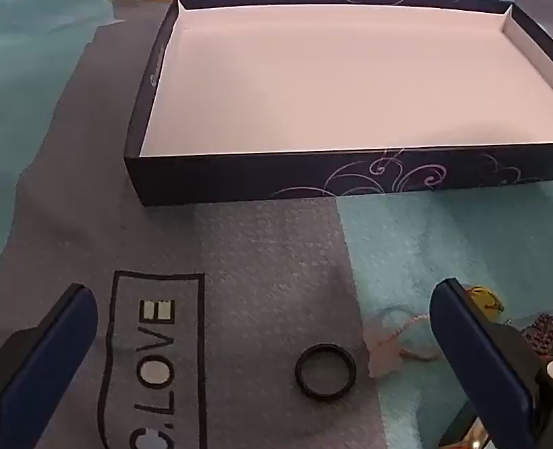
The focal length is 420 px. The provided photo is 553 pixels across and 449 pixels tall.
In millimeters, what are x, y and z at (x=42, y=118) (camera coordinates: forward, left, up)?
(236, 155, 66)

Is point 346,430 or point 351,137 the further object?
point 351,137

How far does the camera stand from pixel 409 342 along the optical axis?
0.155 metres

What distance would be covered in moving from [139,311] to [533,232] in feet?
0.625

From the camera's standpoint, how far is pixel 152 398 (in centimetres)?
14.0

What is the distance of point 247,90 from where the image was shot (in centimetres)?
24.8

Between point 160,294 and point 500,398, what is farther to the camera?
point 160,294

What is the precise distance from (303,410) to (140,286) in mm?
84

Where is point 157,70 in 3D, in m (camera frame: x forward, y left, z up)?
(0.228, 0.071, 0.091)

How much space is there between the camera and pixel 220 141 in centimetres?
22.0

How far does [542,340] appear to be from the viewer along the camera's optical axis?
142mm

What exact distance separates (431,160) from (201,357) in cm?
13.4

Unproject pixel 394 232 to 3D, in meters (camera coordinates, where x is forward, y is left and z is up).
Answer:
(0.188, -0.055, -0.004)

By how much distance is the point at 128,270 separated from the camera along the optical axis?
17.3cm

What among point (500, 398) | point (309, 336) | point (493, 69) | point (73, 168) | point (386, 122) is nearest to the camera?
point (500, 398)

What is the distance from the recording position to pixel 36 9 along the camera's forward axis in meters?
0.320

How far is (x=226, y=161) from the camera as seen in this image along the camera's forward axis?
17.8cm

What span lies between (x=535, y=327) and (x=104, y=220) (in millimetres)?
202

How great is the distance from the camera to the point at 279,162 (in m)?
0.180

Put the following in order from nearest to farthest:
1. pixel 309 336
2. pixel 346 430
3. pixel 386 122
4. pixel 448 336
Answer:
pixel 448 336 → pixel 346 430 → pixel 309 336 → pixel 386 122

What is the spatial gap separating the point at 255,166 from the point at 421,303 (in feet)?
0.306

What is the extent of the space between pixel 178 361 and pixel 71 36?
0.310m

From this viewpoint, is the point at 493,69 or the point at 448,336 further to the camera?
the point at 493,69
